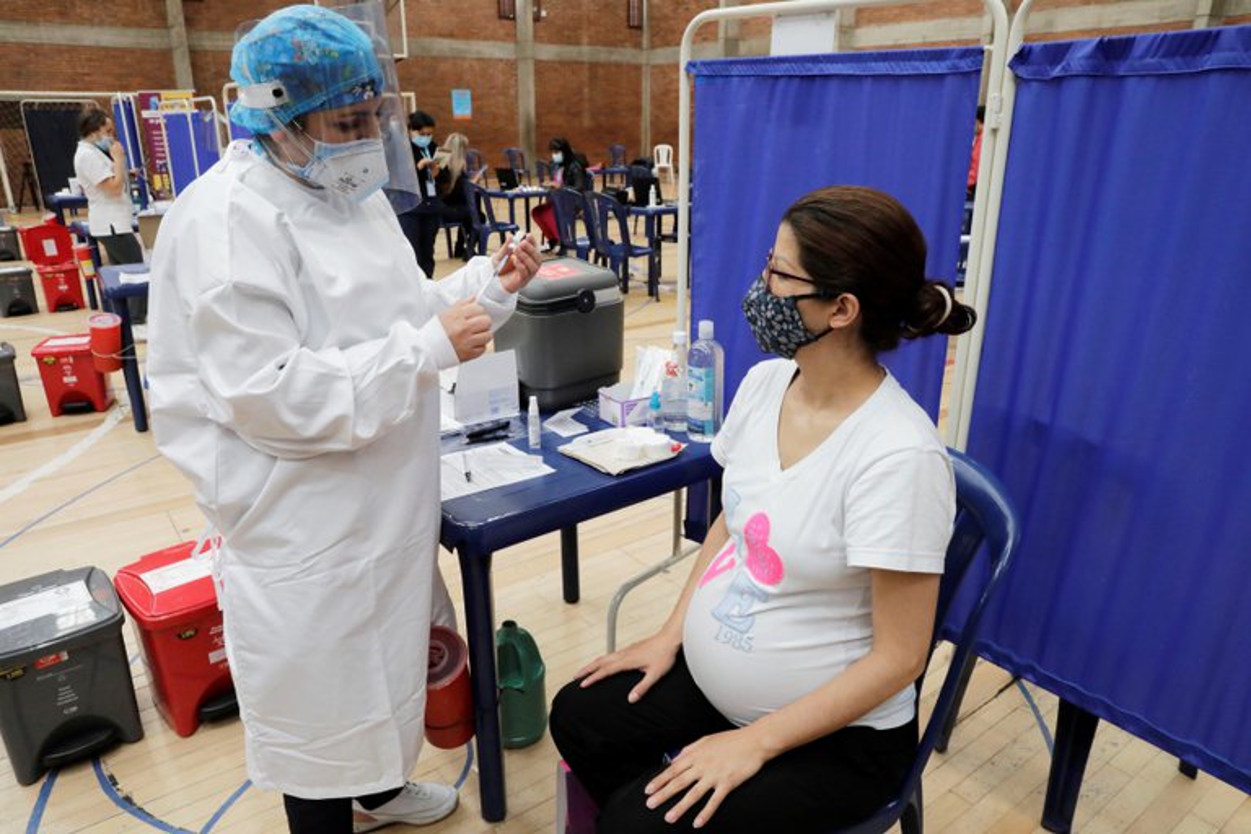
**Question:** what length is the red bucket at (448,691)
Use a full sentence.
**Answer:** At its longest, the red bucket at (448,691) measures roughly 0.27 m.

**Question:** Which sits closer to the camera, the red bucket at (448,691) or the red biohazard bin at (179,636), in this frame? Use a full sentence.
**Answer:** From the camera's viewpoint, the closer of the red bucket at (448,691) and the red biohazard bin at (179,636) is the red bucket.

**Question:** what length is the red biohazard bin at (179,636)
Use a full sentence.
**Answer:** Along its longest axis, the red biohazard bin at (179,636) measures 0.46 m.

